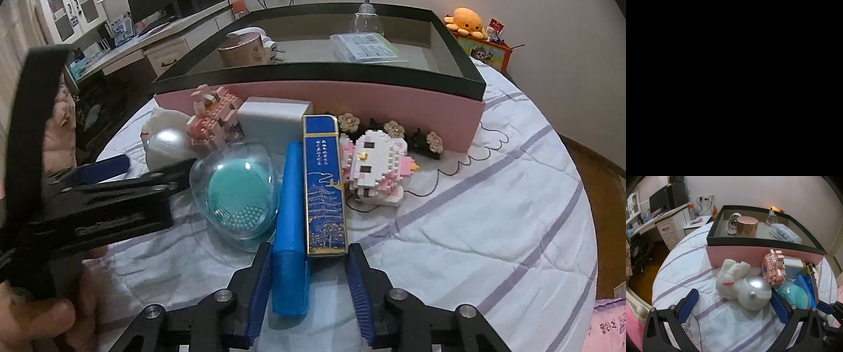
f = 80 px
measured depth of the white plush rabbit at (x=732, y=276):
9.4 cm
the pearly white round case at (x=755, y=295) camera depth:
8.3 cm
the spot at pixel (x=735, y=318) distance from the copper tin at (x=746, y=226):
15.2 cm
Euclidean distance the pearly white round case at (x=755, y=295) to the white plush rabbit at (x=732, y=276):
3.3 cm
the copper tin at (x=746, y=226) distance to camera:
14.4 cm
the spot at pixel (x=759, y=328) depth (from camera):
8.2 cm
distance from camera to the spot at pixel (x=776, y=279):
9.0 cm
